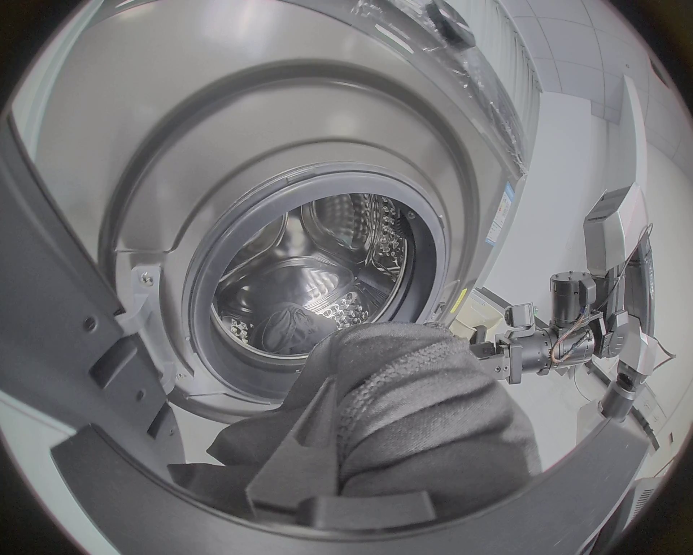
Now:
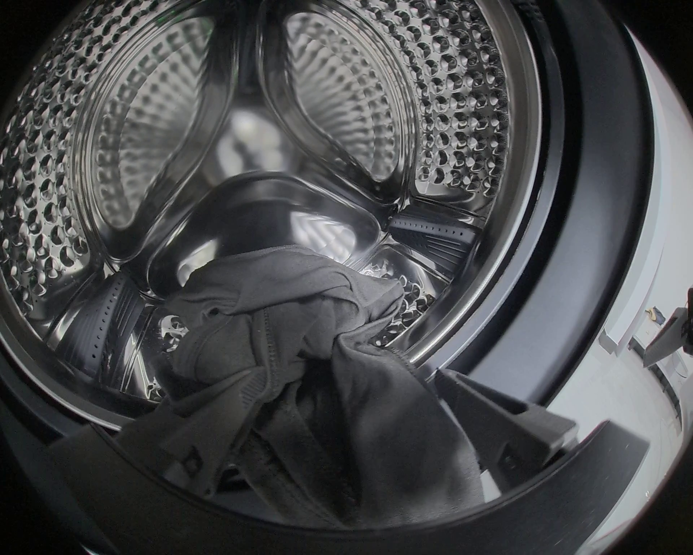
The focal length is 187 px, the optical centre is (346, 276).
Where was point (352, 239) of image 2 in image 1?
[337, 280]
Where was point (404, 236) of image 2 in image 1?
[363, 283]
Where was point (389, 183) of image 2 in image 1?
[360, 251]
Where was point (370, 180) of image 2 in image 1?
[350, 251]
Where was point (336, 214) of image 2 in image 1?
[330, 269]
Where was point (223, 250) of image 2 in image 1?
[266, 284]
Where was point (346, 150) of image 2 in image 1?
[336, 239]
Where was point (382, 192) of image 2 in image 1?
[356, 255]
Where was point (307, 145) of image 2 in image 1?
[317, 240]
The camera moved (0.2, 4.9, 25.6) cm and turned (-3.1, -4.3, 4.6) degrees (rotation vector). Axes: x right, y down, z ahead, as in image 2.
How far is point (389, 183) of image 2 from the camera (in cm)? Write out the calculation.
Match in image 1: (360, 251)
Lens distortion: too large to triangulate
Estimated depth ≈ 29.4 cm
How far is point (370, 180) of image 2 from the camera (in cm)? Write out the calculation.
Match in image 1: (350, 251)
Lens distortion: too large to triangulate
Estimated depth ≈ 27.5 cm
